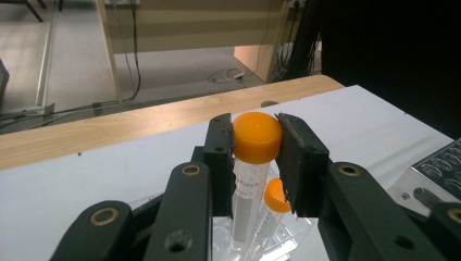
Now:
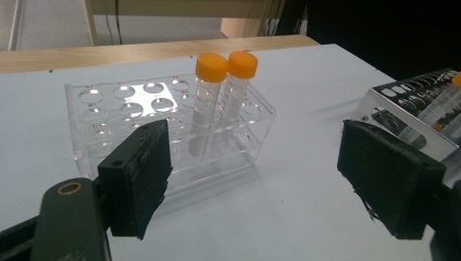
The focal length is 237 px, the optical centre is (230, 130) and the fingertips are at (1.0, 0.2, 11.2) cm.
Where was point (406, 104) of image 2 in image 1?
[454, 187]
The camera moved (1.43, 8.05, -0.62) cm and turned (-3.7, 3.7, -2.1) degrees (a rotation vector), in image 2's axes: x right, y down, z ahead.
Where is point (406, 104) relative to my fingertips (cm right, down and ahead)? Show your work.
Same point in image 1: (454, 187)
Lens distortion: small
With the camera's turn undone = (454, 187) rotated by (3.7, -3.7, 2.1) degrees = (422, 176)
Shift in y = 176 − 104 = 72 px
Pixels from centre = 176 − 130 = 46 px
Depth = (focal length × move down − pixels from centre × move ahead) / shift = (237 × 8.05 − 46 × (-0.62)) / 72 = (1907.85 − (-28.52)) / 72 = 1936.37 / 72 = 26.9 cm
Right of the camera ≈ 20.2 cm
Down from the camera ≈ -3.0 cm
From the fingertips = (right, down, depth) − fingertips = (20.2, -3.0, 26.9) − (1.0, 0.2, 11.2) = (19.2, -3.2, 15.7) cm
Between the fingers? no
